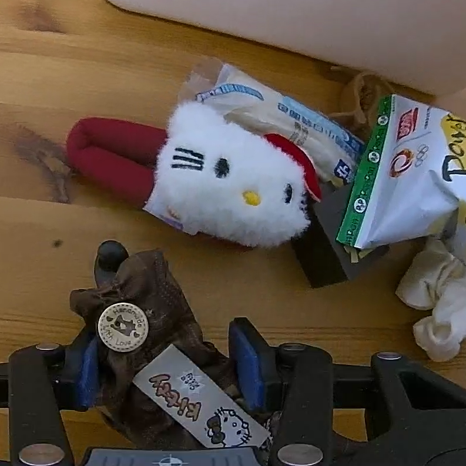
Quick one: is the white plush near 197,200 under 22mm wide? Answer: Nope
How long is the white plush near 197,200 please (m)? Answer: Approximately 0.069m
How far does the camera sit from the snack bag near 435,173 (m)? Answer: Approximately 0.165m
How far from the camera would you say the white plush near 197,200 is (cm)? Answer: Approximately 16.9cm
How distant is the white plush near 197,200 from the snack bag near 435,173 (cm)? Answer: Approximately 10.5cm
